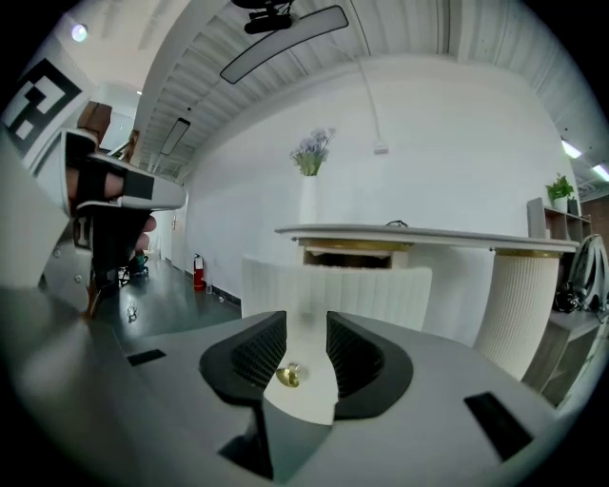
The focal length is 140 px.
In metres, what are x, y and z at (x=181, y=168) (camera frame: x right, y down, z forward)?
(-3.172, -1.839, 2.772)

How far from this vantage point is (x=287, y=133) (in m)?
1.142

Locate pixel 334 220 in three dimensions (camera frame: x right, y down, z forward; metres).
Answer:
(0.189, -0.134, 0.921)

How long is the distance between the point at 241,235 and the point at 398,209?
134.2 cm

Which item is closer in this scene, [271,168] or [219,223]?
[271,168]

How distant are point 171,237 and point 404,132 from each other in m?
4.455

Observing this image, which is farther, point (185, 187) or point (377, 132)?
point (185, 187)

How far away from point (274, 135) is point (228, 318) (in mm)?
1807

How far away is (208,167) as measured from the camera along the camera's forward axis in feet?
6.158

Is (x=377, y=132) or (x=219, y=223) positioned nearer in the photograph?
(x=377, y=132)

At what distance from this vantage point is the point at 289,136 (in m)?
1.130

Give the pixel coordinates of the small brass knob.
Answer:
(288, 376)

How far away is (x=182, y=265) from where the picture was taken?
2276mm

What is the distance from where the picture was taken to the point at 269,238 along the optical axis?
1.185 metres

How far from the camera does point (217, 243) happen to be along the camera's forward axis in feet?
5.232

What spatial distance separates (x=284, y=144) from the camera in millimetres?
1150

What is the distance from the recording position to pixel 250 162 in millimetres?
1359

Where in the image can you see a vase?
(310, 204)

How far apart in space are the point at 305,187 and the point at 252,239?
3.259 ft
